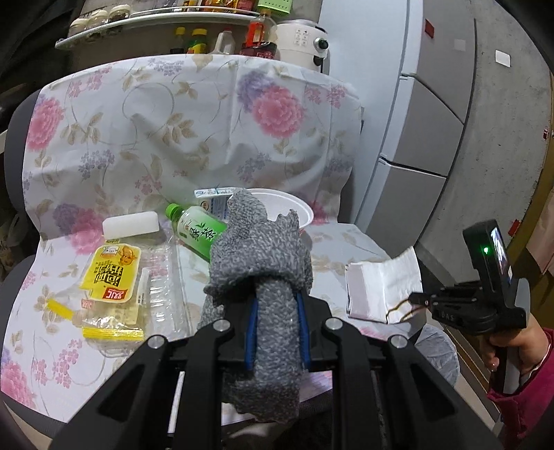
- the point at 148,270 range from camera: 26.4cm
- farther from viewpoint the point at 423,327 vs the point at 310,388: The point at 423,327
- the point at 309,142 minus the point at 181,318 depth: 19.3cm
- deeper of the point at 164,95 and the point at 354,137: The point at 354,137
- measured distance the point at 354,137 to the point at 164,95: 41.2cm
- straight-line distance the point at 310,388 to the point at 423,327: 21.3cm
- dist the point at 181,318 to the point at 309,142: 39.9cm
